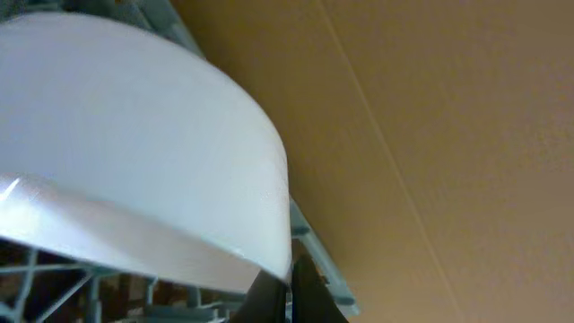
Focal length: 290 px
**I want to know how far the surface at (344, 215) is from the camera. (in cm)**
about 27.7 cm

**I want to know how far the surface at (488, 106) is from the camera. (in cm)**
about 19.6 cm

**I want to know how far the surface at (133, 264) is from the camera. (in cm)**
about 13.3 cm

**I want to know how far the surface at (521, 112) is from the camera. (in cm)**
about 19.1 cm

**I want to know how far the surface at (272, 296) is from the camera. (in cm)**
about 6.6 cm

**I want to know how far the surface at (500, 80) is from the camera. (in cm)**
about 18.7 cm

